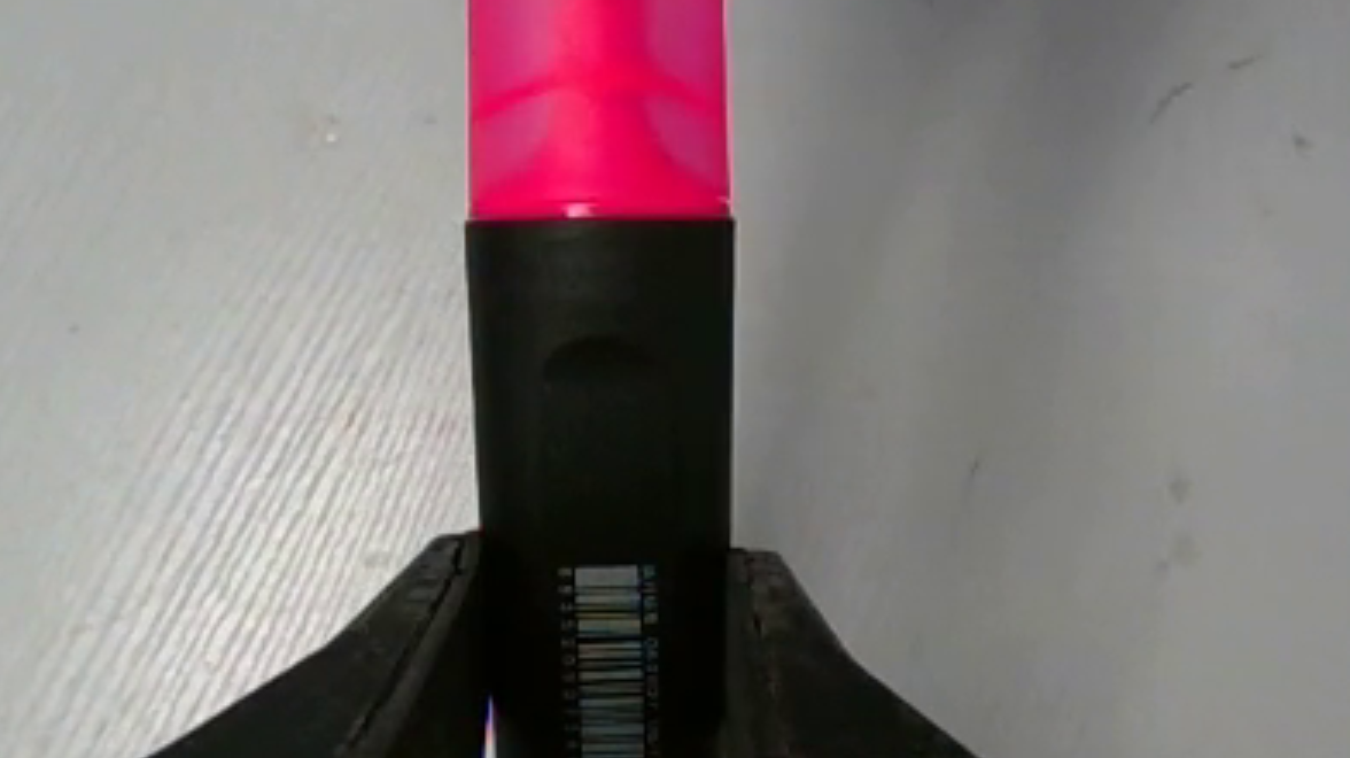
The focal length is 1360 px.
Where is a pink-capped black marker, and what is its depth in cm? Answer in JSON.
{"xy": [597, 239], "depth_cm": 13.3}
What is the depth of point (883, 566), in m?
0.325
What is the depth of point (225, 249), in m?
0.323
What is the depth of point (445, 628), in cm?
11.6
